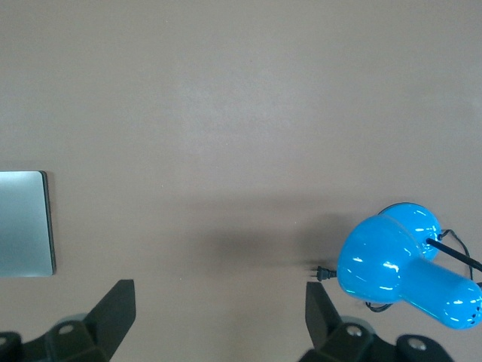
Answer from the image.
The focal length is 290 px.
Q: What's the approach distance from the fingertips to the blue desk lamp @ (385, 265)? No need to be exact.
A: 16 cm
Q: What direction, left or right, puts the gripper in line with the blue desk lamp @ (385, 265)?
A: Right
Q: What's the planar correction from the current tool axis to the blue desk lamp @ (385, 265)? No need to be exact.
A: 18 cm right, then 6 cm down
